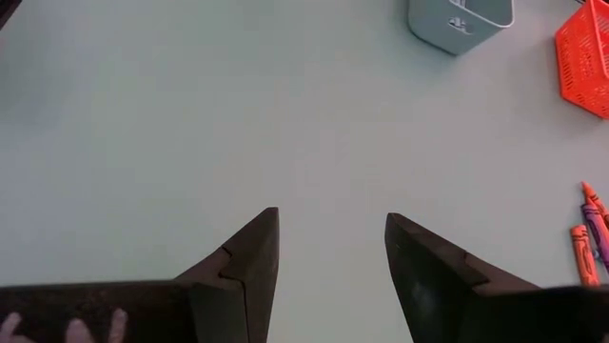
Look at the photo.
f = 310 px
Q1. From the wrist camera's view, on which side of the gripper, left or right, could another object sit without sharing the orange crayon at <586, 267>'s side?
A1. left

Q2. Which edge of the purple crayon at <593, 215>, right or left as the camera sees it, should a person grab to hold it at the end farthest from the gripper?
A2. right

